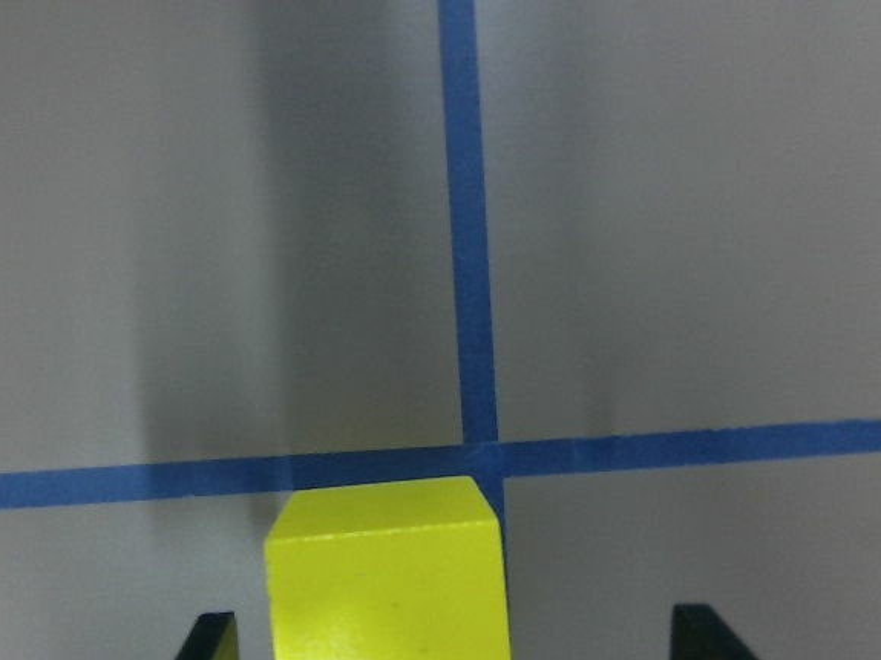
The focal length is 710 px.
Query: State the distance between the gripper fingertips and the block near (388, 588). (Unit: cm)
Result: 2.2
